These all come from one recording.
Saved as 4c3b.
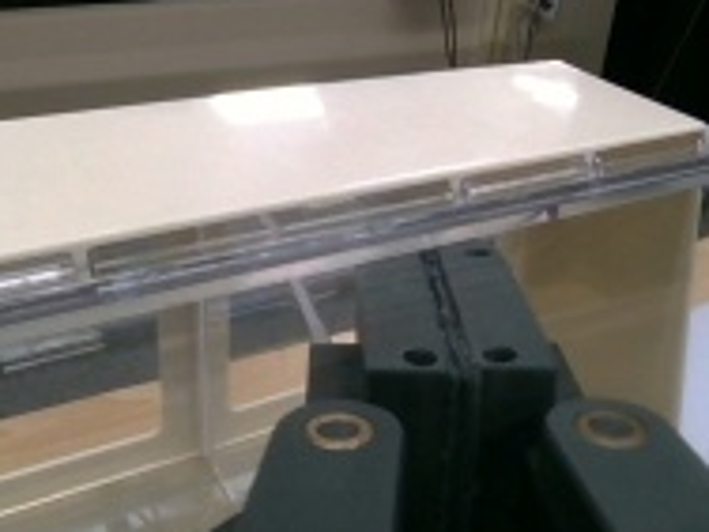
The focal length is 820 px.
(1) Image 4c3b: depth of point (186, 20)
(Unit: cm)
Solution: 136.6 cm
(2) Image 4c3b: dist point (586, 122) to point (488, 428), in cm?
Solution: 17.0 cm
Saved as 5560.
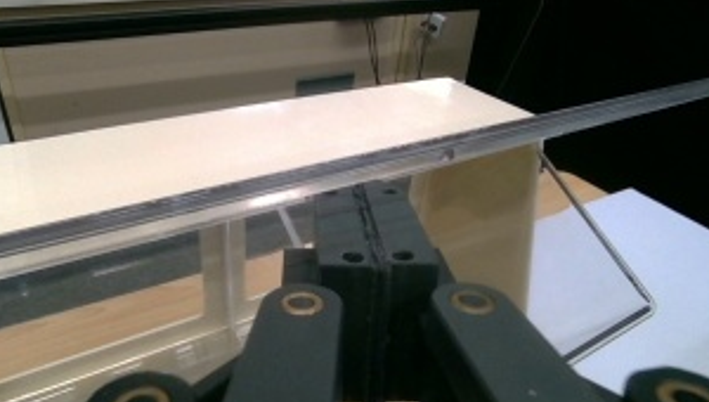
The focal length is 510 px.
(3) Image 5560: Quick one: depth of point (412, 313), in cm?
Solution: 8.5 cm
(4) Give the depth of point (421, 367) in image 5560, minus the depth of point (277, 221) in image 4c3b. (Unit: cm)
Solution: -9.4 cm
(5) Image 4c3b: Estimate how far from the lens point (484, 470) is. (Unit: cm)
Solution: 8.4 cm
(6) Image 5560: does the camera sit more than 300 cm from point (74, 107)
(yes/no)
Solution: no
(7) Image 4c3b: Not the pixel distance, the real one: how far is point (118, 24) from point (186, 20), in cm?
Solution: 11.4 cm
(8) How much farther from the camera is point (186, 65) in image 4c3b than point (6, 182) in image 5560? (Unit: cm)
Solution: 125.2 cm
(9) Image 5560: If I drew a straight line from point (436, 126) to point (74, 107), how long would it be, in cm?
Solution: 125.9 cm
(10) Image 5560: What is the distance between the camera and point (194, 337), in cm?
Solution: 26.4 cm
